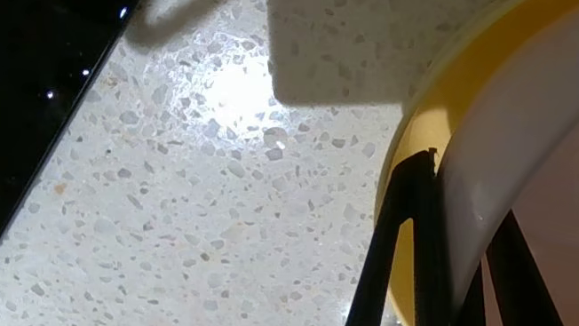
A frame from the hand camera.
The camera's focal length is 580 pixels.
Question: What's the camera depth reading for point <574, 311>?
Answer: 149 mm

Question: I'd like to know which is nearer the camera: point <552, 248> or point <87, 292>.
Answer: point <552, 248>

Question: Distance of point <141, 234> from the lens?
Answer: 187 mm

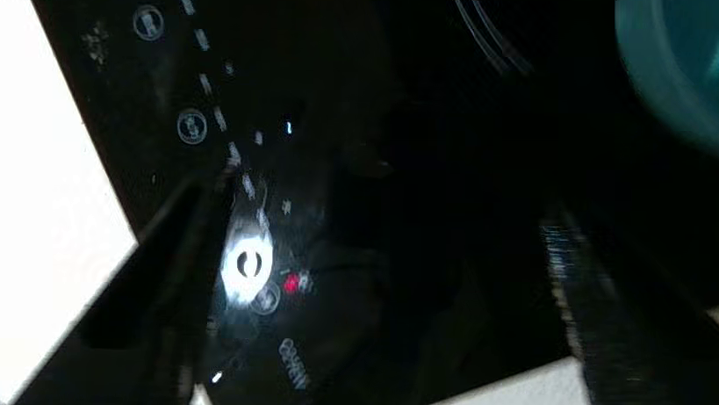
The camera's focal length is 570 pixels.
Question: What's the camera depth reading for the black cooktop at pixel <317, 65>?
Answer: 228 mm

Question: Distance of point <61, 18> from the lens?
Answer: 232 mm

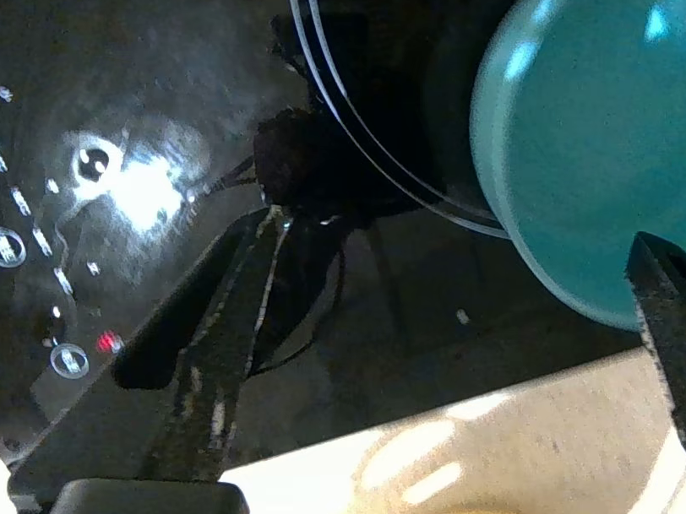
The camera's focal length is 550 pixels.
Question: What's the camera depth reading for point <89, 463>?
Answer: 70 mm

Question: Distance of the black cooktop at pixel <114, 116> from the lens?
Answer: 183 mm

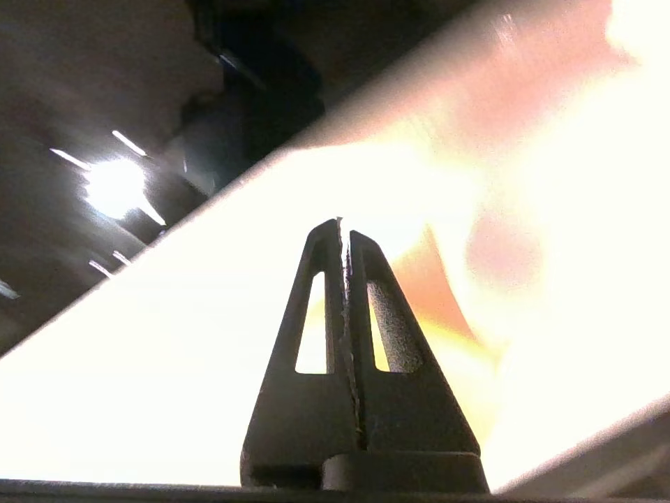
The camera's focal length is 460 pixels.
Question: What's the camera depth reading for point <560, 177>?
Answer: 231 mm

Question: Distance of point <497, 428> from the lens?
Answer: 302 mm

